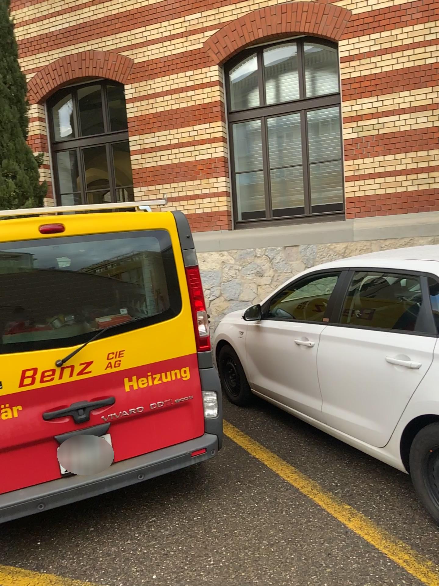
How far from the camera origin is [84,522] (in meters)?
2.96

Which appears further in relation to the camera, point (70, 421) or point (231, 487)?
point (231, 487)

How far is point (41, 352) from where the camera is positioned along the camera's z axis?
8.84ft

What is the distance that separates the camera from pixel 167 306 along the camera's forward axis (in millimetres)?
2988

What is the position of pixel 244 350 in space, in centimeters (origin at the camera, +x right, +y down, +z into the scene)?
(24, 58, 441)

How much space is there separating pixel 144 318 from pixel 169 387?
1.51 ft

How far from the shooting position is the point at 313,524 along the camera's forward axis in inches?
107

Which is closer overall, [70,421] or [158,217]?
[70,421]

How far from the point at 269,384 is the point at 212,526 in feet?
5.11

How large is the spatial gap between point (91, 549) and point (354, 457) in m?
1.84

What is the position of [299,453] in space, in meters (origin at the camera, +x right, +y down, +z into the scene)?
(0.60, 1.24, 3.62)

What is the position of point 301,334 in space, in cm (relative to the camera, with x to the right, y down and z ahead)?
(62, 35, 362)

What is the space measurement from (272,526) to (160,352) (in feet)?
3.85

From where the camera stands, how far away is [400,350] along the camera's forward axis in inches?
109

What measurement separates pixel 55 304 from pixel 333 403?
1954 mm

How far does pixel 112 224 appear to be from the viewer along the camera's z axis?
9.49 feet

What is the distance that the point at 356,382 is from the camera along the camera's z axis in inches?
121

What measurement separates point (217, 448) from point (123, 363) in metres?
1.23

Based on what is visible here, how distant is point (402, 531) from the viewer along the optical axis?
102 inches

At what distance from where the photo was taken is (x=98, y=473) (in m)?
2.78
